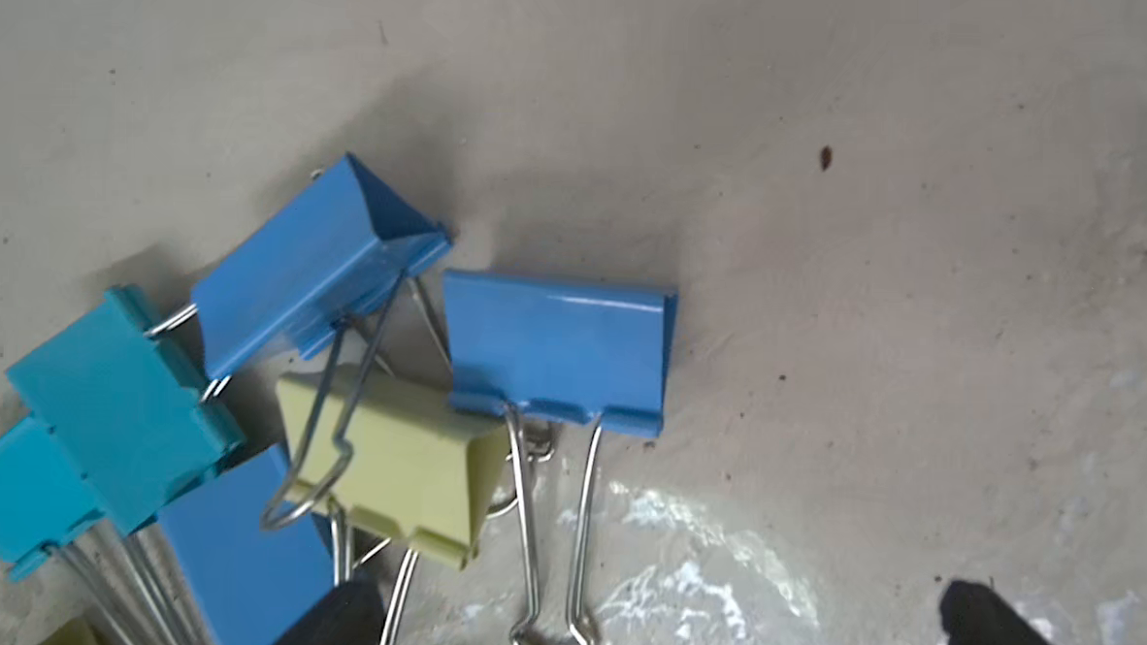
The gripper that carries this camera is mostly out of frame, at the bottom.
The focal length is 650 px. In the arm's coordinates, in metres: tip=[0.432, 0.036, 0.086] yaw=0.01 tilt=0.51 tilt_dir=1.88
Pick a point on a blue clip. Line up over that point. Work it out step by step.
Blue clip: pixel (259, 577)
Going straight down, the gripper lands at: (708, 481)
Offset right in the picture ~ -0.111 m
Offset up in the picture ~ -0.023 m
Picture right, in the arm's axes = (cos(yaw), sin(yaw)) = (cos(0.01), sin(0.01)) = (1.000, 0.010)
Picture up, in the arm's axes = (-sin(yaw), cos(yaw)) = (-0.010, 1.000)
Move = offset right * picture right + offset up * picture up = -0.111 * (1.000, 0.010) + (-0.023) * (-0.010, 1.000) = (-0.111, -0.024) m
Goal = tip + move = (0.432, 0.036) + (-0.111, -0.024) = (0.321, 0.012) m
Length of the move = sqrt((-0.111)**2 + (-0.024)**2) = 0.114 m
Lined up before the move (within 0.02 m)? 0.114 >= 0.02, so no
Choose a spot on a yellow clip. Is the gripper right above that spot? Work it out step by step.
Yellow clip: pixel (414, 488)
Going straight down, the gripper lands at: (708, 481)
Offset right in the picture ~ -0.065 m
Offset up in the picture ~ 0.003 m
Picture right, in the arm's axes = (cos(yaw), sin(yaw)) = (cos(0.01), sin(0.01)) = (1.000, 0.010)
Picture up, in the arm's axes = (-sin(yaw), cos(yaw)) = (-0.010, 1.000)
Move = offset right * picture right + offset up * picture up = -0.065 * (1.000, 0.010) + 0.003 * (-0.010, 1.000) = (-0.065, 0.002) m
Goal = tip + move = (0.432, 0.036) + (-0.065, 0.002) = (0.367, 0.038) m
Length of the move = sqrt((-0.065)**2 + 0.002**2) = 0.065 m
Lined up (within 0.02 m)? 0.065 >= 0.02, so no
